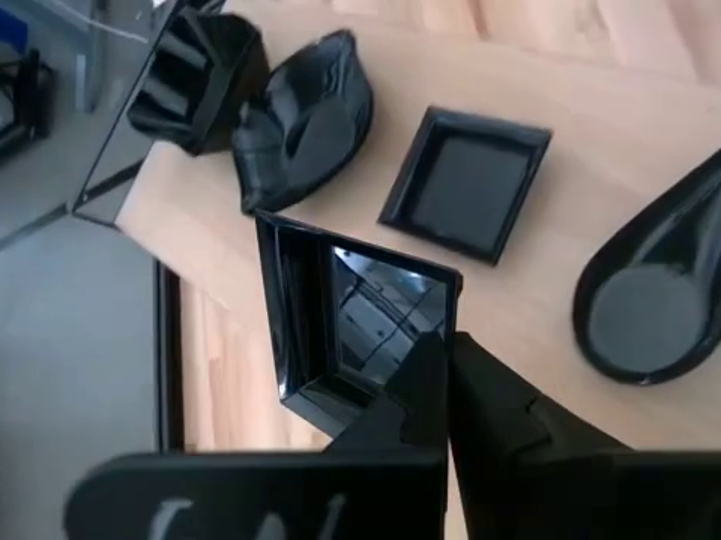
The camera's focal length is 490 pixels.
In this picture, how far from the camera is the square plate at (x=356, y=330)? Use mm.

132 millimetres

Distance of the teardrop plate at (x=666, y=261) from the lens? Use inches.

6.4 inches

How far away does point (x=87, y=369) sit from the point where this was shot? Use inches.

86.9 inches

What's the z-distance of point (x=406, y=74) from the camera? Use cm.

26.9 centimetres

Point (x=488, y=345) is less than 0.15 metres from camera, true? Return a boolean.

false

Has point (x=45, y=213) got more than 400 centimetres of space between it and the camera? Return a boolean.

false

